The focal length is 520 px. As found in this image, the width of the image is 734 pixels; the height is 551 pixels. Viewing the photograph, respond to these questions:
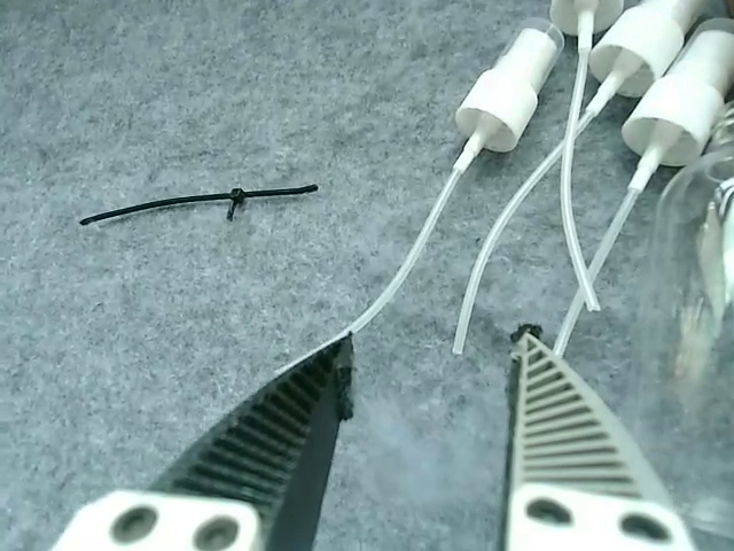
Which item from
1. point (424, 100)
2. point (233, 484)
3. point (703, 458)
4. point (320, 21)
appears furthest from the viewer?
point (320, 21)

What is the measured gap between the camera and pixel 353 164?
0.201 meters

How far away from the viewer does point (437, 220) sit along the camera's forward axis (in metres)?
0.185

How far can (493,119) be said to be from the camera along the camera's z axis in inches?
6.58

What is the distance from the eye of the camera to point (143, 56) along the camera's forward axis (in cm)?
25.0

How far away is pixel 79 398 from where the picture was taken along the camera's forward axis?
21.0 centimetres

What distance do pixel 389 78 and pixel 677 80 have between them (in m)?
0.100

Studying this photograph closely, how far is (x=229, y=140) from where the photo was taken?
22.2 centimetres

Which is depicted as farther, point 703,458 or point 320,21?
point 320,21

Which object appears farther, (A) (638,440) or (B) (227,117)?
(B) (227,117)

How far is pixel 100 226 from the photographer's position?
23.0 centimetres

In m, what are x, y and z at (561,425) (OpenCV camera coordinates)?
(0.036, 0.028, 0.095)

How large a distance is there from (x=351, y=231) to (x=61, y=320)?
0.438 feet

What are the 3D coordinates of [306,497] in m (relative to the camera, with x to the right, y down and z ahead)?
(-0.011, 0.042, 0.099)

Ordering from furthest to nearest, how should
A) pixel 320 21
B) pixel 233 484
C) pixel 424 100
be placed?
pixel 320 21 > pixel 424 100 > pixel 233 484

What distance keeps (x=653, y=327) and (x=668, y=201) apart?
4.0cm

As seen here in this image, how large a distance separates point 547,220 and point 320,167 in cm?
8.8

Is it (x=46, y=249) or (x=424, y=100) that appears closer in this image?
(x=424, y=100)

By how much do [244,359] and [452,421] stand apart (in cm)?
7.9

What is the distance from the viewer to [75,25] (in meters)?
0.271

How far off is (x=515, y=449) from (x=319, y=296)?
0.363 ft

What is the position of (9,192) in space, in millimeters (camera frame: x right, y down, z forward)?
(-174, -40, 253)

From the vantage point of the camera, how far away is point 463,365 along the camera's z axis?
169mm
